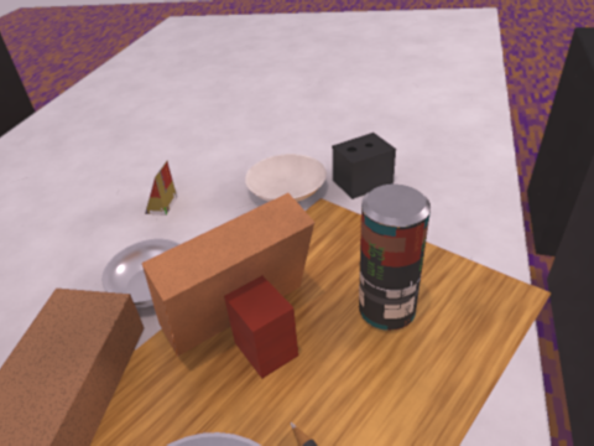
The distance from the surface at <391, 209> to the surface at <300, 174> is 29.0 cm.
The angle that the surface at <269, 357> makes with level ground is 90°.
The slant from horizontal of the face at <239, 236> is 16°.
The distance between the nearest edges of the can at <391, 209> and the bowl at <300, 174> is 15.3 cm.
